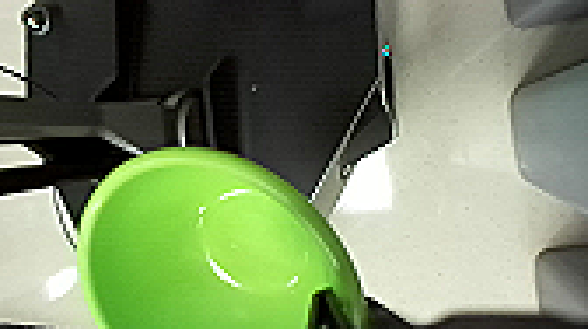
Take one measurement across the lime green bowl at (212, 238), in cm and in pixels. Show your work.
True size ≈ 11.7 cm
Edges: (82, 238), (337, 238)
Apparent size = 337 − 82 = 255 px
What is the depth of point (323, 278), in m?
0.156
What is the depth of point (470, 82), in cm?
64.2
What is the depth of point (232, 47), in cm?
45.7
